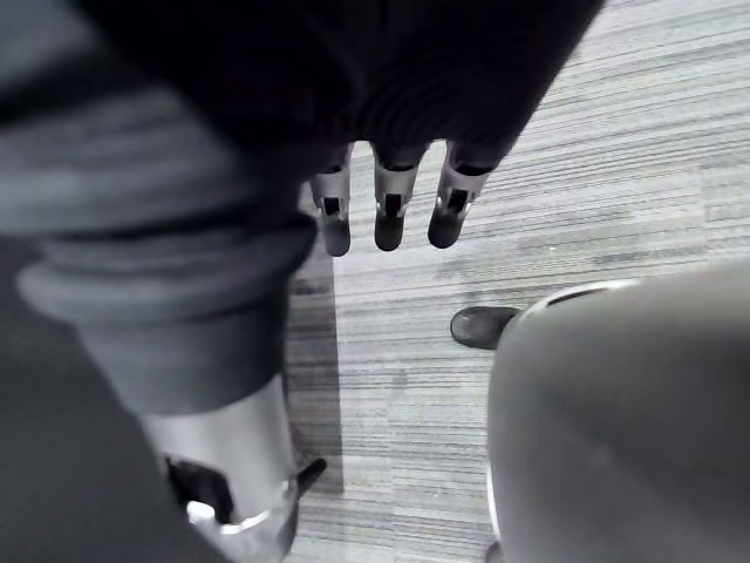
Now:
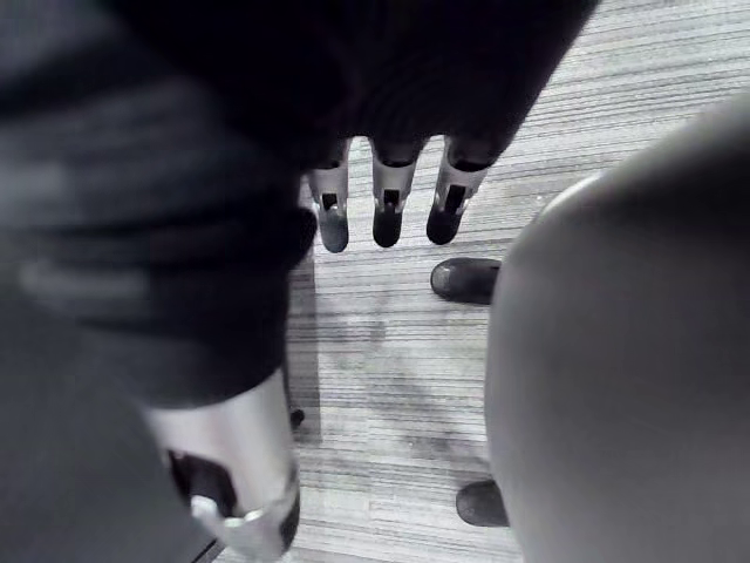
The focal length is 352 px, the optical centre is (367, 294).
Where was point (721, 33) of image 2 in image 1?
[713, 93]
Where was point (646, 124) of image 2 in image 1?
[649, 178]
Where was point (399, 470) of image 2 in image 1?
[424, 524]
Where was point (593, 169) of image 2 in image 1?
[602, 221]
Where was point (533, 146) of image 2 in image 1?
[541, 201]
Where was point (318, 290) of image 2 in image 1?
[340, 338]
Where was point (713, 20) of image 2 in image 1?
[704, 81]
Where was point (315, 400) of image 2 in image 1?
[338, 448]
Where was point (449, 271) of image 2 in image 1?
[468, 319]
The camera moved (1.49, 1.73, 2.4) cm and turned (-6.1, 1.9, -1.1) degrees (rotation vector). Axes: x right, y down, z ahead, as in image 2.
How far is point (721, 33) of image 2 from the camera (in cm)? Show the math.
Same point in image 1: (713, 93)
Lens distortion: too large to triangulate
Estimated depth ≈ 44.4 cm
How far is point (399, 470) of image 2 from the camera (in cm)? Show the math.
Same point in image 1: (424, 524)
Lens distortion: small
Corrected for the turn = (424, 524) rotated by (6.1, -1.9, 1.1) degrees = (405, 474)
Shift in x = 405 − 399 = 6 px, too small to triangulate
Estimated depth ≈ 58.6 cm
